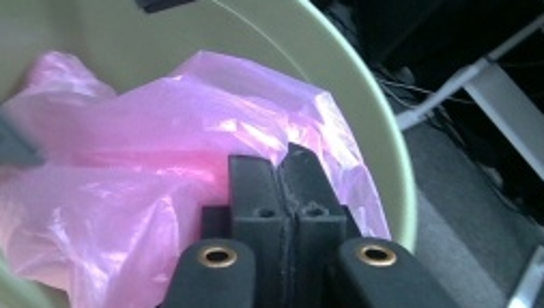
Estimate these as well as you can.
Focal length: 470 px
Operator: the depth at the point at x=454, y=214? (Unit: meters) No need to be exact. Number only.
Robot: 1.8
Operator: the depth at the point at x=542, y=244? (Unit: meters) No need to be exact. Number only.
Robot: 2.0
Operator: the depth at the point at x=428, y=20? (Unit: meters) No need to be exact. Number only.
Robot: 1.6
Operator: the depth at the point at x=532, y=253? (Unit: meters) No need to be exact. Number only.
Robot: 2.0
